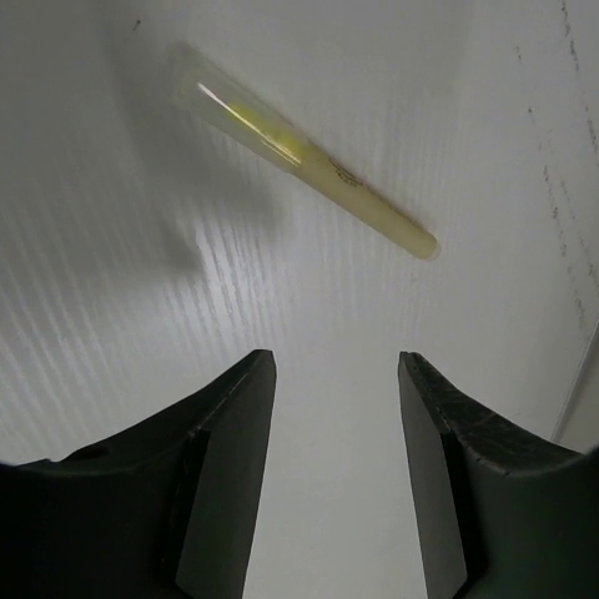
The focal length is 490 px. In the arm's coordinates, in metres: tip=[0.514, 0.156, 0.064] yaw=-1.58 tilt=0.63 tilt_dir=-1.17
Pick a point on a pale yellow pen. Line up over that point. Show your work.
Pale yellow pen: at (207, 92)
Going straight down, the gripper lands at: (270, 291)
Offset right in the picture ≈ -0.011 m
Offset up in the picture ≈ 0.070 m
Picture right, in the arm's axes = (cos(yaw), sin(yaw)) = (cos(-1.58), sin(-1.58)) = (-0.009, -1.000)
Picture up, in the arm's axes = (-sin(yaw), cos(yaw)) = (1.000, -0.009)
Move = offset right × picture right + offset up × picture up = -0.011 × (-0.009, -1.000) + 0.070 × (1.000, -0.009) = (0.070, 0.010) m
New position = tip + move = (0.514, 0.156) + (0.070, 0.010) = (0.584, 0.166) m
Length of the move = √(0.070² + 0.010²) = 0.071 m
Already lined up (within 0.02 m)? 0.071 ≥ 0.02, so no
